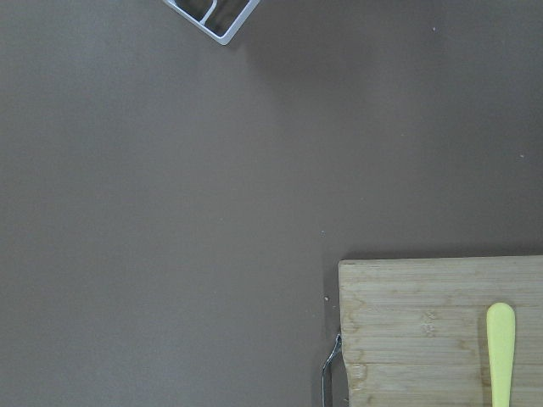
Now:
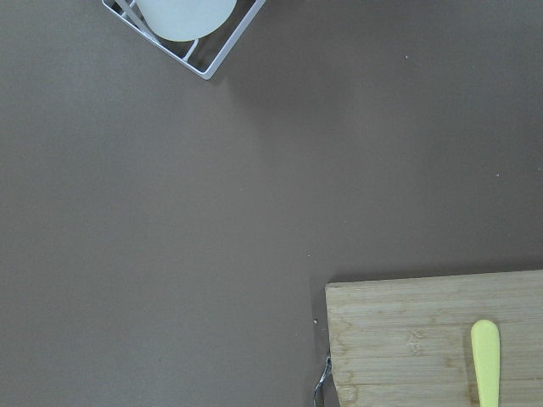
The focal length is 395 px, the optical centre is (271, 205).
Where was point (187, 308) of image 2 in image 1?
[196, 280]
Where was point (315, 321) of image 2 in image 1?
[326, 298]
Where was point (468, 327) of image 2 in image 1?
[484, 310]
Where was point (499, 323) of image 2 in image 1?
[515, 307]
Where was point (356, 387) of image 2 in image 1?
[366, 366]
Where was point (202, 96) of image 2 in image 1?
[218, 62]
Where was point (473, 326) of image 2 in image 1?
[488, 309]
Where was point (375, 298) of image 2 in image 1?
[390, 277]
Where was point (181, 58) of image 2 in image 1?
[198, 21]
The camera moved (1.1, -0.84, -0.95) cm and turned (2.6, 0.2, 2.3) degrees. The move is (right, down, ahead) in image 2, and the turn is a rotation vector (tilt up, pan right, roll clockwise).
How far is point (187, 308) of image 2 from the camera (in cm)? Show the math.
Match in image 1: (196, 280)
Lens distortion: small
With the camera's turn undone = (196, 280) rotated by (-2.6, -0.2, -2.3) degrees = (197, 302)
Shift in x = 197 - 187 = 10 px
Pixels from centre = 197 - 271 = -74 px
Depth = (focal length · move right - pixels from centre · move ahead) / shift = (395 · 1.1 - (-74) · (-0.95)) / 10 = (434.5 - 70.3) / 10 = 364.2 / 10 = 36.4 cm
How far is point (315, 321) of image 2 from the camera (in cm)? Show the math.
Match in image 1: (326, 298)
Lens distortion: small
With the camera's turn undone = (326, 298) rotated by (-2.6, -0.2, -2.3) degrees = (329, 315)
Shift in x = 329 - 315 = 14 px
Pixels from centre = 329 - 271 = 58 px
Depth = (focal length · move right - pixels from centre · move ahead) / shift = (395 · 1.1 - 58 · (-0.95)) / 14 = (434.5 - (-55.1)) / 14 = 489.6 / 14 = 35.0 cm
